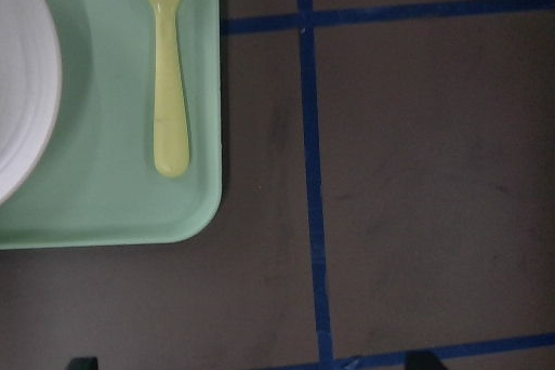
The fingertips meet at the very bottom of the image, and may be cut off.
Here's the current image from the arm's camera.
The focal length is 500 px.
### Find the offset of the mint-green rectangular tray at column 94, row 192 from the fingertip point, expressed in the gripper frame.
left by 3.4 inches, then up by 1.5 inches, then forward by 6.3 inches

